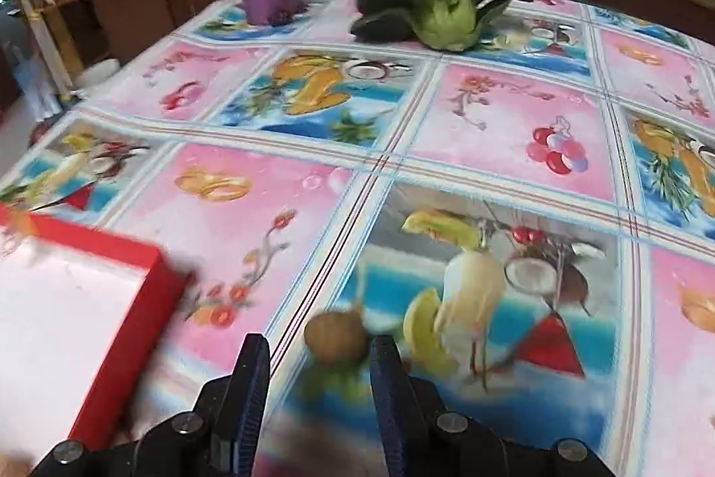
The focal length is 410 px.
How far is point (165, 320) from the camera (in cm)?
17.1
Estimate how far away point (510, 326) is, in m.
0.149
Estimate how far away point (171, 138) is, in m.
0.273
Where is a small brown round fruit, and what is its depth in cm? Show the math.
Location: (336, 337)
Opposite edges: (336, 310), (336, 366)
Apparent size = 366 - 310 = 56 px
True size ≈ 2.1 cm
Distance from the camera = focal length × true size / apparent size = 410 × 2.1 / 56 = 15.4 cm
